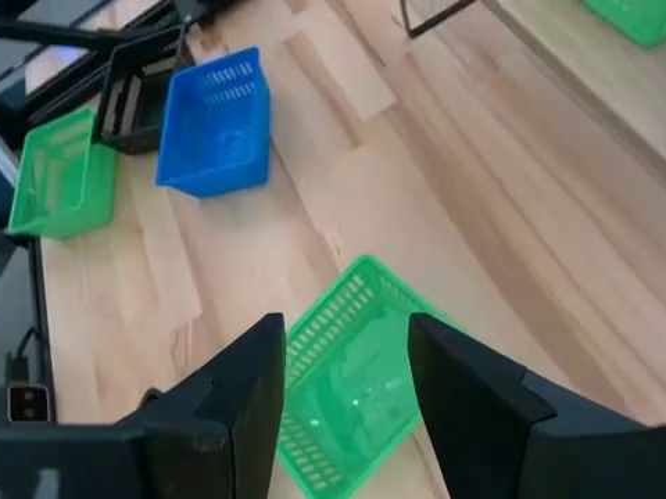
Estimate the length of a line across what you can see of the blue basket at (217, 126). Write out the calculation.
Actual size ≈ 15.7 cm
Edges: (211, 195), (216, 59)
Apparent size = √((216 − 211)² + (195 − 59)²) = 136 px
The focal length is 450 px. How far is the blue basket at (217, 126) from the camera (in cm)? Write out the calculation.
Depth = focal length × actual size ÷ apparent size = 450 × 15.7 ÷ 136 = 51.9 cm
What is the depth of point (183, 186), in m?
0.473
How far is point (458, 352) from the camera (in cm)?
8.2
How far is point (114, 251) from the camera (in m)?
0.531
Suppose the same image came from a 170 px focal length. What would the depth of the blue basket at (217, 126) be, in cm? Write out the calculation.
Depth = focal length × actual size ÷ apparent size = 170 × 15.7 ÷ 136 = 19.6 cm
